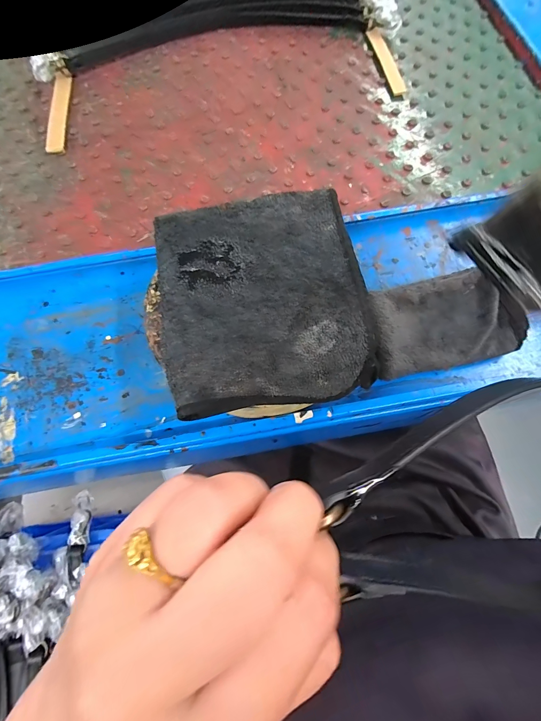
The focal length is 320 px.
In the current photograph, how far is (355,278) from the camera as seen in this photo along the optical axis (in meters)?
0.241

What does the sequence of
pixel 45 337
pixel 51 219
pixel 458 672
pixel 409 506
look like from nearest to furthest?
pixel 458 672, pixel 45 337, pixel 51 219, pixel 409 506

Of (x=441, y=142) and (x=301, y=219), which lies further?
(x=441, y=142)

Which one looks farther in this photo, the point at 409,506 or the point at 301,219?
the point at 409,506

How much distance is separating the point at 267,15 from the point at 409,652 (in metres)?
0.786

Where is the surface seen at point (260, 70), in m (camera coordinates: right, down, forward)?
(-0.014, -0.422, 0.460)

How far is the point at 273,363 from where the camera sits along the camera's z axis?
214mm

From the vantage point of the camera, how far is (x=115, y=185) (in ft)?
1.294

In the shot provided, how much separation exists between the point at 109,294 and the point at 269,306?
0.185 meters

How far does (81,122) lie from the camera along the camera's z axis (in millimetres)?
439

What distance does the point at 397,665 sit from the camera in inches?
7.00

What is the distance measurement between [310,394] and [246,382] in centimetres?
4.4

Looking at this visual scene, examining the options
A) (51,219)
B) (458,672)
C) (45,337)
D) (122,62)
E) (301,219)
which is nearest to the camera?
(458,672)

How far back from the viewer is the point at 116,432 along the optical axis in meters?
0.269

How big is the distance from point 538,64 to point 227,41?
443mm

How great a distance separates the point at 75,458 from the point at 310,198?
0.285m

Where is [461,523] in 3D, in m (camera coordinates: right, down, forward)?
(0.248, 0.212, 0.411)

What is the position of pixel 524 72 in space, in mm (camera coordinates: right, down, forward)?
(353, -400, 439)

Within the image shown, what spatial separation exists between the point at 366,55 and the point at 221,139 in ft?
0.853

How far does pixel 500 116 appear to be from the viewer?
41.6 cm

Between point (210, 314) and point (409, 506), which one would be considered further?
point (409, 506)

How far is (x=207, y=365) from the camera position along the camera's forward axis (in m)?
0.214

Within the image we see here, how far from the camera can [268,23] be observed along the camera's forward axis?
0.495 meters
